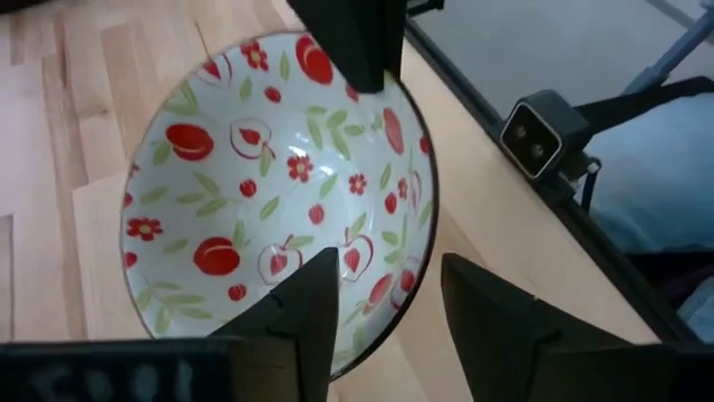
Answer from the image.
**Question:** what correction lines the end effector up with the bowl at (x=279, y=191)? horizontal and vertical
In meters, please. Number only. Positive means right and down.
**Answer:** -0.04, -0.01

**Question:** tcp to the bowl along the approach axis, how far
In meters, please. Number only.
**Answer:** 0.05

